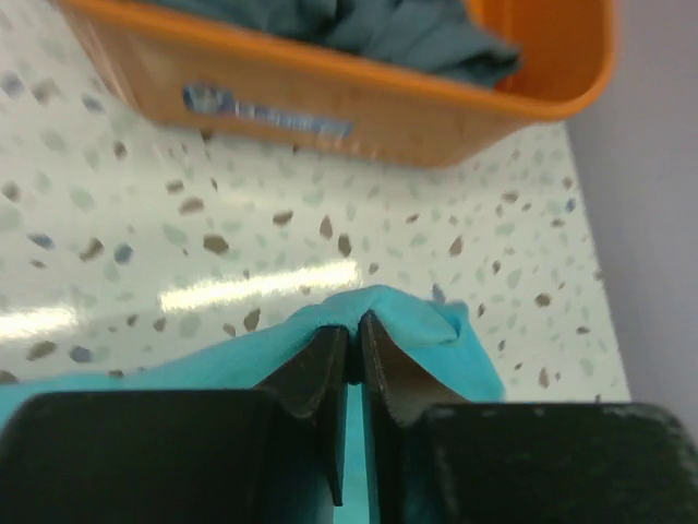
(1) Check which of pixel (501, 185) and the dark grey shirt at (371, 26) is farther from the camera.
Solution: pixel (501, 185)
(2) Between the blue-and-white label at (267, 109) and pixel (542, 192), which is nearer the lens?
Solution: blue-and-white label at (267, 109)
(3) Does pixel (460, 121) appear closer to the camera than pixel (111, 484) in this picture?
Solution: no
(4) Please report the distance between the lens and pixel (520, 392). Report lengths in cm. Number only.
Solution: 42.5
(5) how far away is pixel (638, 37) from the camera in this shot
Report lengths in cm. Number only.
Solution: 44.0
